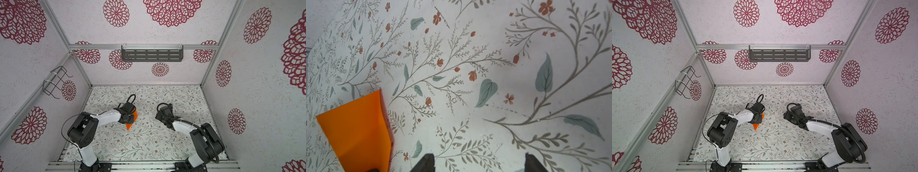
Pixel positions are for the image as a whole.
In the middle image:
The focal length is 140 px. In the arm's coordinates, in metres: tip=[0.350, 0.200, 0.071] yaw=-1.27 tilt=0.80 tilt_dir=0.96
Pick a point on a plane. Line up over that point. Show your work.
Plane: at (359, 133)
Where the gripper would land: (508, 142)
Gap right in the image ≈ -0.235 m
Gap up in the image ≈ -0.010 m, after correcting for the viewing angle (in raw pixels, the point is above the landing spot)
Image right, in the arm's axes = (cos(yaw), sin(yaw)) = (cos(-1.27), sin(-1.27)) = (0.296, -0.955)
Image up, in the arm's axes = (-sin(yaw), cos(yaw)) = (0.955, 0.296)
Move = gap right · image right + gap up · image up = -0.235 · (0.296, -0.955) + (-0.010) · (0.955, 0.296) = (-0.079, 0.221) m
Target = tip + move = (0.350, 0.200) + (-0.079, 0.221) = (0.271, 0.421) m
Length of the move = √((-0.079)² + 0.221²) = 0.235 m
Lined up before moving (within 0.02 m)? 0.235 ≥ 0.02, so no
